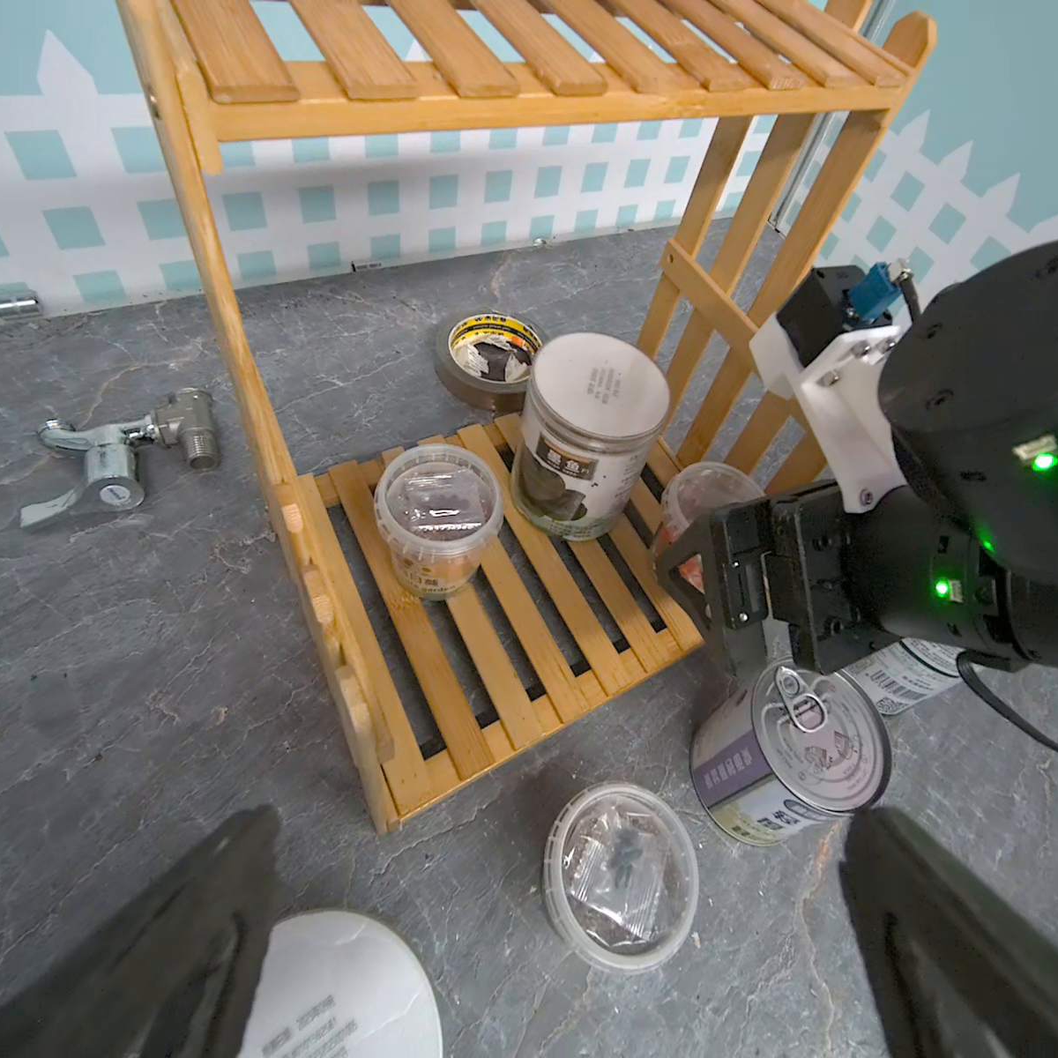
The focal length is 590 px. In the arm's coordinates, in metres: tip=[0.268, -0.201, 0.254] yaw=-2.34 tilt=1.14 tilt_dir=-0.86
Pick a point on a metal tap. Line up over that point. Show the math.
Metal tap: at (178, 424)
Where the gripper would land: (462, 951)
Gap right in the image ≈ -0.213 m
Gap up in the image ≈ 0.263 m
Image right, in the arm's axes = (cos(yaw), sin(yaw)) = (cos(-2.34), sin(-2.34)) = (-0.696, -0.718)
Image up, in the arm's axes = (-sin(yaw), cos(yaw)) = (0.718, -0.696)
Move = gap right × image right + gap up × image up = -0.213 × (-0.696, -0.718) + 0.263 × (0.718, -0.696) = (0.337, -0.030) m
New position = tip + move = (0.268, -0.201) + (0.337, -0.030) = (0.605, -0.231) m
Length of the move = √(0.337² + (-0.030)²) = 0.338 m
Lined up before the move (within 0.02 m)? 0.338 ≥ 0.02, so no
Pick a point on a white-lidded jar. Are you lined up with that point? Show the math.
White-lidded jar: at (595, 409)
Where the gripper would land: (462, 951)
Gap right in the image ≈ 0.045 m
Gap up in the image ≈ 0.229 m
Image right, in the arm's axes = (cos(yaw), sin(yaw)) = (cos(-2.34), sin(-2.34)) = (-0.696, -0.718)
Image up, in the arm's axes = (-sin(yaw), cos(yaw)) = (0.718, -0.696)
Move = gap right × image right + gap up × image up = 0.045 × (-0.696, -0.718) + 0.229 × (0.718, -0.696) = (0.133, -0.192) m
New position = tip + move = (0.268, -0.201) + (0.133, -0.192) = (0.401, -0.393) m
Length of the move = √(0.133² + (-0.192)²) = 0.234 m
Lined up (within 0.02 m)? 0.234 ≥ 0.02, so no
